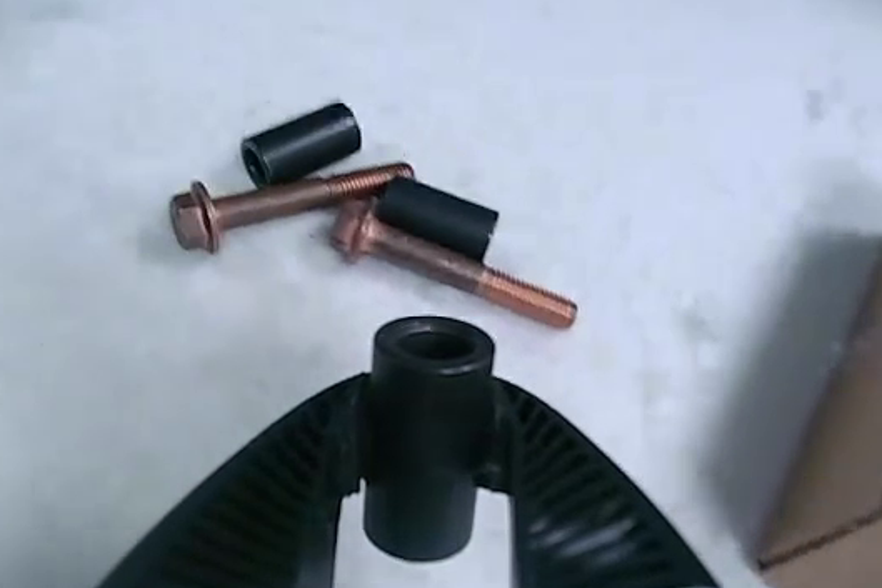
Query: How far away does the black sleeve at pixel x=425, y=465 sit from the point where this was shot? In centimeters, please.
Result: roughly 11.9 centimeters
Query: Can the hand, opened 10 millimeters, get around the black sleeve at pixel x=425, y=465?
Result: no
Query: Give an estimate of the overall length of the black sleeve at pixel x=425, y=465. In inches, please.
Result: roughly 1.6 inches
